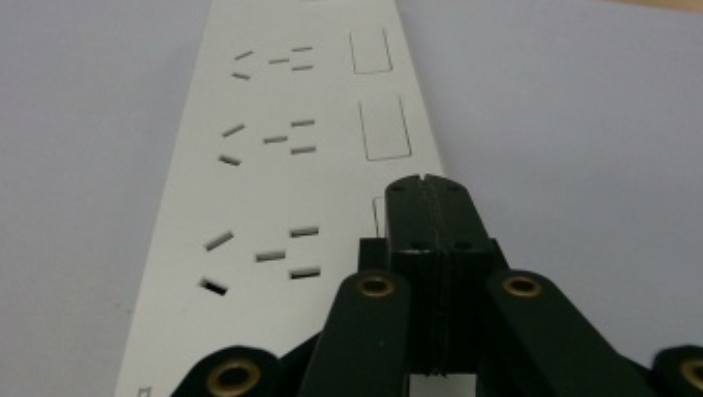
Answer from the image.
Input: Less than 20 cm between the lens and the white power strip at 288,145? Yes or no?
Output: Yes
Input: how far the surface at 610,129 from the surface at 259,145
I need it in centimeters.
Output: 13.3 cm
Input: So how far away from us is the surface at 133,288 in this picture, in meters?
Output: 0.147 m
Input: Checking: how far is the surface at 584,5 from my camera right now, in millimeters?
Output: 223 mm
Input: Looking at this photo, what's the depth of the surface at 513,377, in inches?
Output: 2.4 in
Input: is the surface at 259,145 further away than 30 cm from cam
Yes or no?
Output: No
